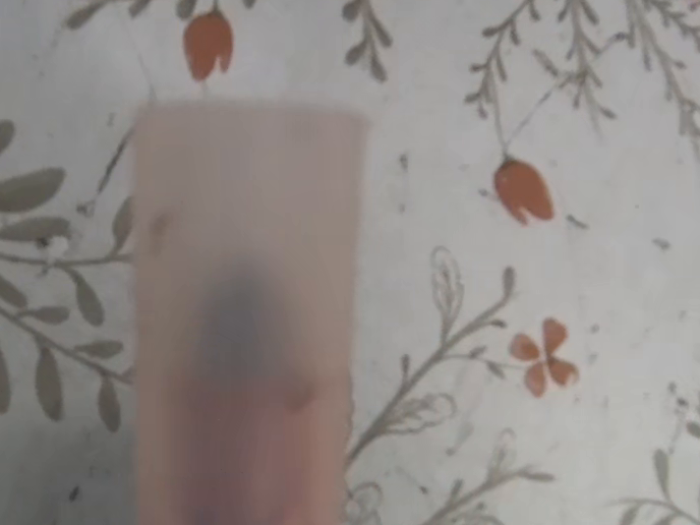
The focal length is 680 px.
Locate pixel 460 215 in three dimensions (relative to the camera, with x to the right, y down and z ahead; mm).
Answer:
(17, -7, 118)

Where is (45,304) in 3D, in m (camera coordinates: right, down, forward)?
(-0.044, 0.006, 0.092)

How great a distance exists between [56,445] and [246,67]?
2.39 inches

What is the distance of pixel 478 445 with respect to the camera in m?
0.113

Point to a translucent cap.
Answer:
(248, 378)

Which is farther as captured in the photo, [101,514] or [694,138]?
[694,138]

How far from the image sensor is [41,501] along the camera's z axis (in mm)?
88

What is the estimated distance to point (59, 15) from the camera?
0.326 ft

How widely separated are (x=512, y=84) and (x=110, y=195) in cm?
6.9

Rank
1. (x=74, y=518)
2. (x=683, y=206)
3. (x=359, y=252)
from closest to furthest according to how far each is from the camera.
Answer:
(x=74, y=518)
(x=359, y=252)
(x=683, y=206)

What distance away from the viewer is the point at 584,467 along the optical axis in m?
0.119

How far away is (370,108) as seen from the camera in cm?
11.5

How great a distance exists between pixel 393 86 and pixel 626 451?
6.8cm

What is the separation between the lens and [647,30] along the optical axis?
0.444 feet

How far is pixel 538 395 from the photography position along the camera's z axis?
11.8 centimetres

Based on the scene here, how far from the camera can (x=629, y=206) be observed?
129 millimetres

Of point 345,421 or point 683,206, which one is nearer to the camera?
point 345,421

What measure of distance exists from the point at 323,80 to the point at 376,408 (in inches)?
1.93
